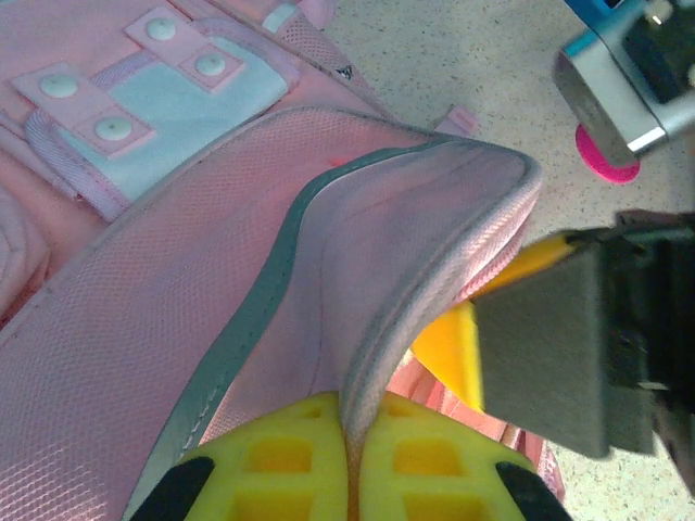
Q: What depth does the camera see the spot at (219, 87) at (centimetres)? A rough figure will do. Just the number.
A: 20
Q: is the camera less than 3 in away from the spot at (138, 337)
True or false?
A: false
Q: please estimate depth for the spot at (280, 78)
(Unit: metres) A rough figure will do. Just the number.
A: 0.22
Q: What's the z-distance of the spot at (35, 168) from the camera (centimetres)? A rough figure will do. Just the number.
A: 17
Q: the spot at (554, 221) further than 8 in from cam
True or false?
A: true
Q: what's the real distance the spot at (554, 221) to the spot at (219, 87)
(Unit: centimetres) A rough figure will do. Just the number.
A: 30
